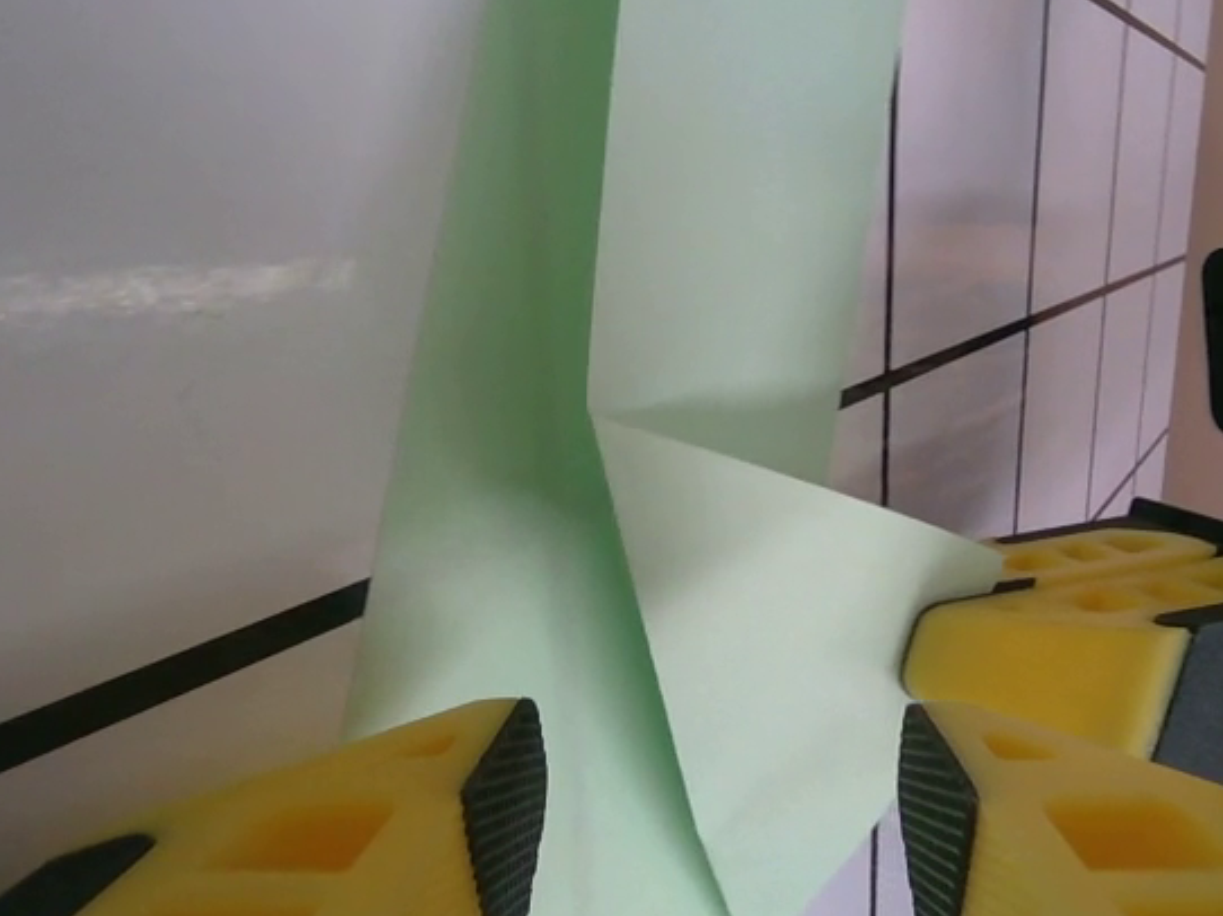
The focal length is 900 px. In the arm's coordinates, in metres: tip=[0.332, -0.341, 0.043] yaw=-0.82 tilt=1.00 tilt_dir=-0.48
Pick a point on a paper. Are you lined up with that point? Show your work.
Paper: pixel (619, 547)
Spot straight below the gripper: (504, 662)
Error right in the image ~ 0.022 m
Error up in the image ~ 0.010 m
Image right, in the arm's axes = (cos(yaw), sin(yaw)) = (cos(-0.82), sin(-0.82)) = (0.682, -0.731)
Image up, in the arm's axes = (-sin(yaw), cos(yaw)) = (0.731, 0.682)
Move = error right * image right + error up * image up = 0.022 * (0.682, -0.731) + 0.010 * (0.731, 0.682) = (0.022, -0.009) m
Goal = tip + move = (0.332, -0.341) + (0.022, -0.009) = (0.354, -0.350) m
Length of the move = sqrt(0.022**2 + (-0.009)**2) = 0.024 m
Lined up (within 0.02 m)? 0.024 >= 0.02, so no
